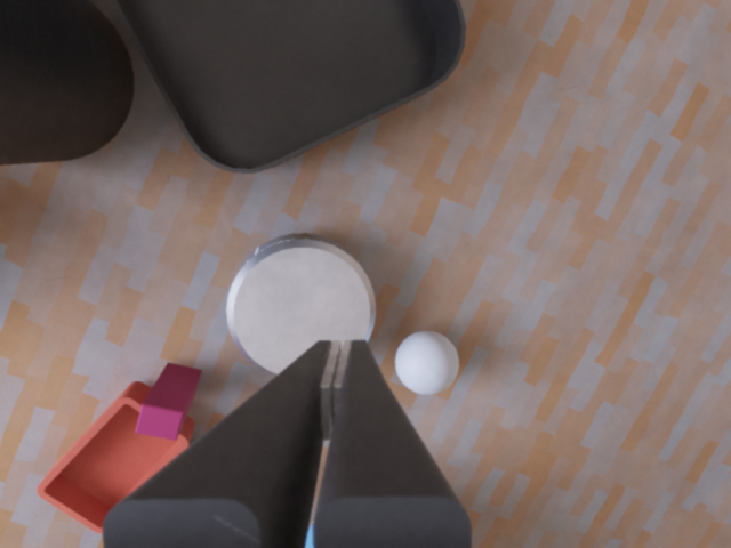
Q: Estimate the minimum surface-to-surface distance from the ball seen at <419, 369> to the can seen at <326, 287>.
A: 24 mm
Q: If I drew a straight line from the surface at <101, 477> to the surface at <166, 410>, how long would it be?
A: 105 mm
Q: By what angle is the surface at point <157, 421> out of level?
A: 0 degrees
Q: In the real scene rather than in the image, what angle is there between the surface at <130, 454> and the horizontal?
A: 0 degrees
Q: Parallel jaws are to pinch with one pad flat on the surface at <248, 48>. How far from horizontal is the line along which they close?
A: 90 degrees
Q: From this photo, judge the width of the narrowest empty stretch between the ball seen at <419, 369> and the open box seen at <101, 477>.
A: 134 mm
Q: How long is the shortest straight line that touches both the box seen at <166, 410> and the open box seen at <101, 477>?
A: 5 mm
